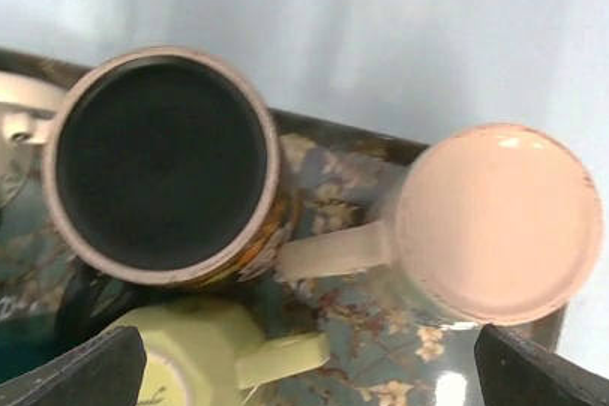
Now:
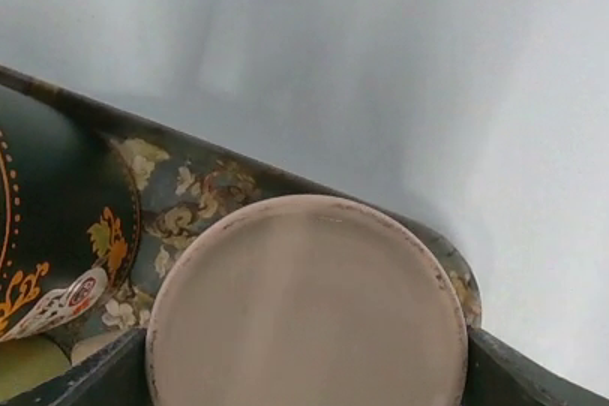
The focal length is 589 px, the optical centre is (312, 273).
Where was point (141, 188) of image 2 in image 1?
[296, 171]
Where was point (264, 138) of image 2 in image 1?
[387, 123]
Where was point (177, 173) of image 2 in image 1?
[323, 157]
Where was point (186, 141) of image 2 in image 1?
[334, 129]
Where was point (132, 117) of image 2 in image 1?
[292, 115]
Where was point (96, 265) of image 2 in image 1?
[291, 219]
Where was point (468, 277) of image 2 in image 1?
hidden
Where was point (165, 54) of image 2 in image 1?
[303, 70]
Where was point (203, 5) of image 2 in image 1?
[328, 31]
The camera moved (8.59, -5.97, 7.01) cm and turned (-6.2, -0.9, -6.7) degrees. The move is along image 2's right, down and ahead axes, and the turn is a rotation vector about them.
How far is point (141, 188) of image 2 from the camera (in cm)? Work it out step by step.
Same point in image 1: (296, 171)
Lens distortion: small
With the camera's turn undone = (296, 171) rotated by (6.2, 0.9, 6.7) degrees = (321, 103)
Disparity in x = 321 - 141 = 180 px
Pixels from centre = 321 - 312 = 9 px
Depth = (focal length × move right - pixels from centre × move ahead) / disparity = (589 × 8.59 - 9 × 7.01) / 180 = (5059.51 - 63.09) / 180 = 4996.42 / 180 = 27.8 cm
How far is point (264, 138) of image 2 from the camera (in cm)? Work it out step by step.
Same point in image 1: (387, 123)
Lens distortion: small
With the camera's turn undone = (387, 123) rotated by (6.2, 0.9, 6.7) degrees = (421, 63)
Disparity in x = 421 - 264 = 157 px
Pixels from centre = 421 - 312 = 109 px
Depth = (focal length × move right - pixels from centre × move ahead) / disparity = (589 × 8.59 - 109 × 7.01) / 157 = (5059.51 - 764.09) / 157 = 4295.42 / 157 = 27.4 cm
